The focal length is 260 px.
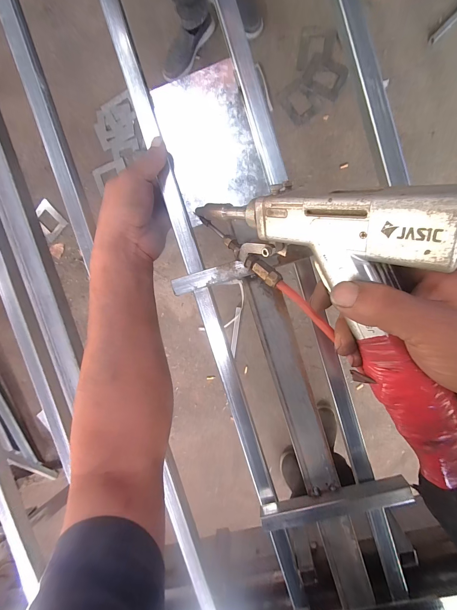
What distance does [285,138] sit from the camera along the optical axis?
3.517ft

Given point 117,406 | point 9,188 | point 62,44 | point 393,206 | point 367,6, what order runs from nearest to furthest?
point 393,206, point 117,406, point 9,188, point 367,6, point 62,44

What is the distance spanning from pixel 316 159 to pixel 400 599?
1.189m

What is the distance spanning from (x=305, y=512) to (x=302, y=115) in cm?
126.2

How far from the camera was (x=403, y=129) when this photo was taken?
1.063 meters

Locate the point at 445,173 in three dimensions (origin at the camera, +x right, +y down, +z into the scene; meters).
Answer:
(0.843, -0.512, 1.024)

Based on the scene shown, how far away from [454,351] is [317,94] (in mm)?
1275

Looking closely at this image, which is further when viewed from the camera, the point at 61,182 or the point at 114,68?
the point at 114,68

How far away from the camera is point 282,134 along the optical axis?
1.073 meters

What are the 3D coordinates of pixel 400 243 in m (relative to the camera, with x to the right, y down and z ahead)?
(0.093, -0.033, 0.142)

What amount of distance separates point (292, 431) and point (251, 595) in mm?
260

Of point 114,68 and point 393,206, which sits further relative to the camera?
point 114,68

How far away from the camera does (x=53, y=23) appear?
1.230 metres

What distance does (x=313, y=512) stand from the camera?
305 mm

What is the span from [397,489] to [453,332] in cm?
23.9

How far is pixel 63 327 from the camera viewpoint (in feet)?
1.514

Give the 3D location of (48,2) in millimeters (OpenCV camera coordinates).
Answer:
(-846, -1421, 1237)

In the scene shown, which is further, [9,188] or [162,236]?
[9,188]

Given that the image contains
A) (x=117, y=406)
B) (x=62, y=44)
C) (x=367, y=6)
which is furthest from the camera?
(x=62, y=44)

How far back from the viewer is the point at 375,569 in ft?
1.080

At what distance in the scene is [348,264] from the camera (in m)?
0.171

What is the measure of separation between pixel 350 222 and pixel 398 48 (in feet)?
4.417

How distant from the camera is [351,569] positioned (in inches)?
12.47
